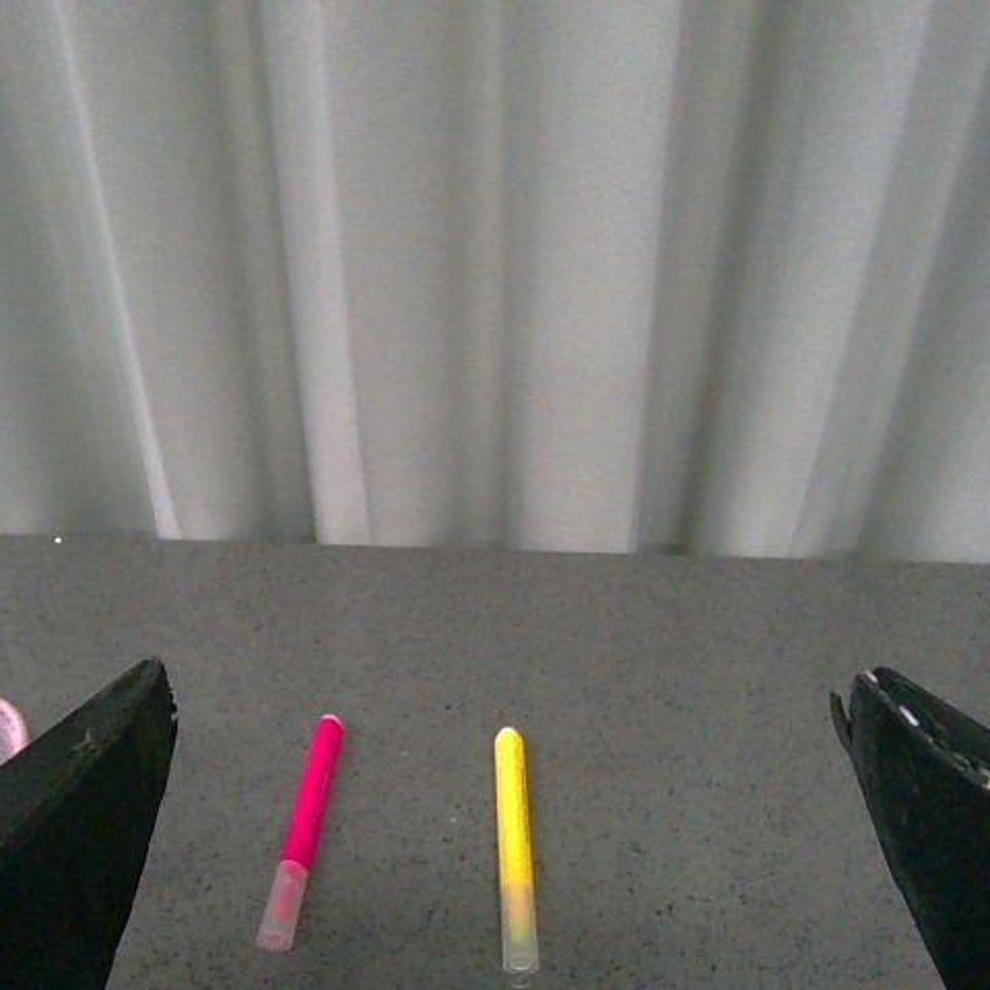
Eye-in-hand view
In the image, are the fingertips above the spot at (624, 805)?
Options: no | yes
yes
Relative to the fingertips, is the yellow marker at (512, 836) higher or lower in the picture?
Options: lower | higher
lower
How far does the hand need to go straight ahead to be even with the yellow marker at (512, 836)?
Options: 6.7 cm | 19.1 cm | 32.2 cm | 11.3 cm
19.1 cm
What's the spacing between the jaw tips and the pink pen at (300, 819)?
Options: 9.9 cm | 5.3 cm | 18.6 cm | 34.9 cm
34.9 cm
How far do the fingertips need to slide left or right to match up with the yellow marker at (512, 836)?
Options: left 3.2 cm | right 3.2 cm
right 3.2 cm
